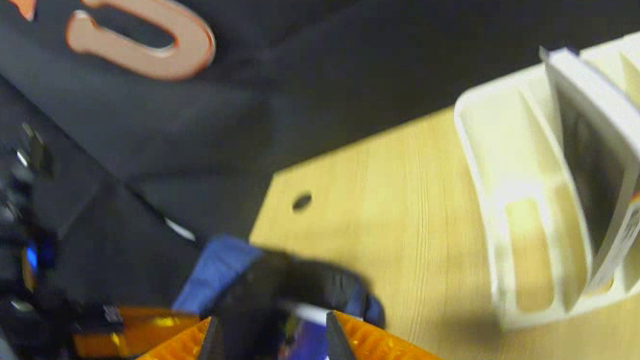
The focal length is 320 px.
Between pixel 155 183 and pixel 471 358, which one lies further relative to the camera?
pixel 155 183

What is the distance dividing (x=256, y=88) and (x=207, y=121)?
174 mm

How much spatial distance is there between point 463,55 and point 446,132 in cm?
17.8

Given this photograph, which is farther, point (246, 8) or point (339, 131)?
point (339, 131)

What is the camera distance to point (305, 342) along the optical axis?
333mm

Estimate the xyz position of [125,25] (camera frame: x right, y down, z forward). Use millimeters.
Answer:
(-342, -337, 418)

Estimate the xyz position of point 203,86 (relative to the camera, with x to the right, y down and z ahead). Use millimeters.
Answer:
(-235, -225, 583)

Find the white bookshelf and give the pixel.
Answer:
(523, 227)

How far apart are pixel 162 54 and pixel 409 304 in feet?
2.143

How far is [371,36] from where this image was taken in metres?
0.467

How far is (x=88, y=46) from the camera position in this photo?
0.458 meters

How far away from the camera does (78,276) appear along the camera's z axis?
25.41 inches

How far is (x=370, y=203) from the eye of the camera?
599mm

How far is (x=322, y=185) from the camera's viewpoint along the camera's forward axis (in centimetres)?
73.5

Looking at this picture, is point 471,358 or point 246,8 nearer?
point 471,358

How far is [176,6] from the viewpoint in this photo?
38.5 cm

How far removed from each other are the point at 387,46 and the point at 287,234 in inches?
19.53

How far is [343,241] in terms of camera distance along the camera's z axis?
57.5cm
